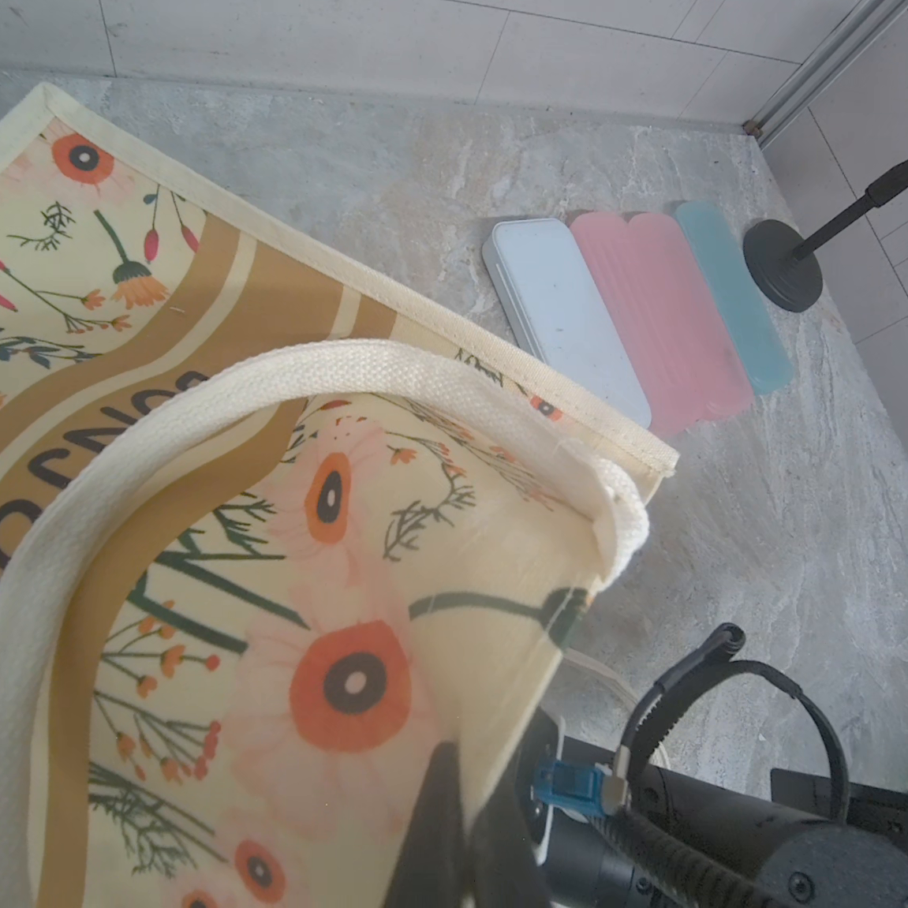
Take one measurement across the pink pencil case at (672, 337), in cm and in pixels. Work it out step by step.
Physical size ≈ 20.8 cm
Edges: (626, 220), (705, 419)
Size in pixels = √((705 - 626)² + (419 - 220)²) = 214 px
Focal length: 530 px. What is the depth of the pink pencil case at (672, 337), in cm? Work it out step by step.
Depth = focal length · physical size / size in pixels = 530 · 20.8 / 214 = 51.5 cm
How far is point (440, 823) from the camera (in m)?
0.075
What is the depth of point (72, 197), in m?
0.258
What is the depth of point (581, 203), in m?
0.545
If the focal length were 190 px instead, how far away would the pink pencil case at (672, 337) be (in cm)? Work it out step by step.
Depth = focal length · physical size / size in pixels = 190 · 20.8 / 214 = 18.5 cm
